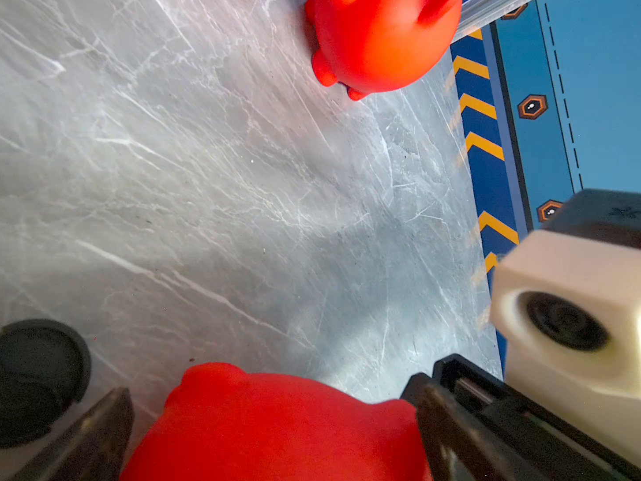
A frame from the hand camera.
[request] Tell me if the black plug disc at x=18, y=383 is further right than the fingers.
[reply] no
